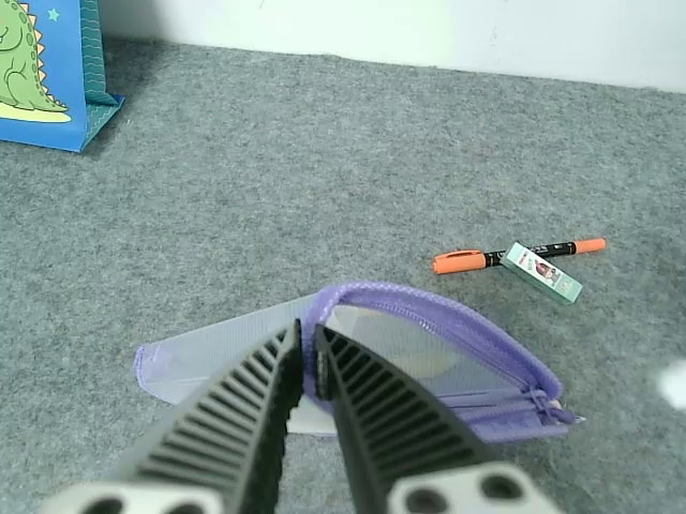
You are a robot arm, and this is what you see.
How far does the white wall near (429, 26) lie from the point of view of this shot?
(A) 1376 mm
(B) 351 mm
(C) 2725 mm
(D) 695 mm
B
How far away does the orange marker near (494, 258) sit from the point where this was shot?
(A) 173 mm
(B) 579 mm
(C) 317 mm
C
How far is the blue dinosaur bag near (48, 64) from me, looking through this camera?
(A) 76 mm
(B) 301 mm
(C) 152 mm
B
What's the distance between the grey carpet near (354, 161) and pixel (512, 197)?
(A) 196 mm
(B) 38 mm
(C) 65 mm
(D) 113 mm
D
Tell me the distance between the white wall near (429, 26) and the orange marker near (494, 258).
(A) 173 mm
(B) 338 mm
(C) 657 mm
A
For pixel (455, 75) and the small green box near (543, 271), whose distance to the camera is larger?
(A) the small green box near (543, 271)
(B) pixel (455, 75)
B
Which has the larger depth value, pixel (396, 18) or pixel (242, 328)?
(A) pixel (396, 18)
(B) pixel (242, 328)
A
